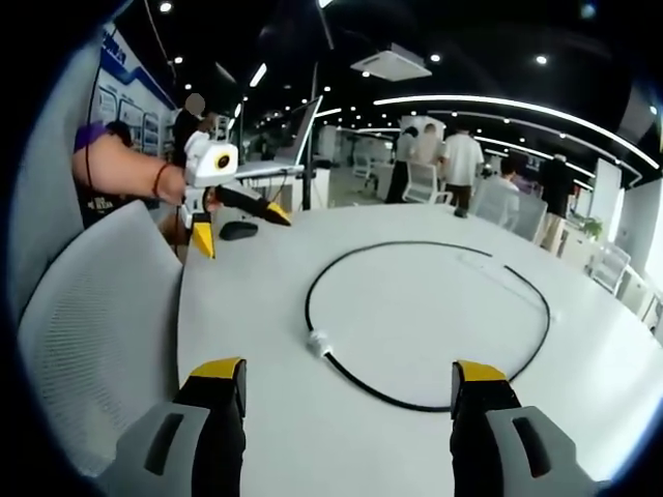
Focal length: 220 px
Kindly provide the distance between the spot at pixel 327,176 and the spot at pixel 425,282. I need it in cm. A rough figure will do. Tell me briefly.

Best guess: 186 centimetres.

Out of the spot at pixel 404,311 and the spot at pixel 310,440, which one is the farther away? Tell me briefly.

The spot at pixel 404,311.

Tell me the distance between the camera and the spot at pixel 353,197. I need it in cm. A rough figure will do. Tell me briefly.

Its depth is about 417 centimetres.

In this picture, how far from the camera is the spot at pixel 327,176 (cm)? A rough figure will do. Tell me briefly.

Approximately 202 centimetres.

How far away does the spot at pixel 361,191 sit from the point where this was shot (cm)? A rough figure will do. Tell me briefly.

I'd say 459 centimetres.

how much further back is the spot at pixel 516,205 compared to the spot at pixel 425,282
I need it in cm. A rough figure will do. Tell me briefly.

Looks like 47 centimetres.

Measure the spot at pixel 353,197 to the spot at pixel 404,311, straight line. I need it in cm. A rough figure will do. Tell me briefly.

Close to 407 centimetres.

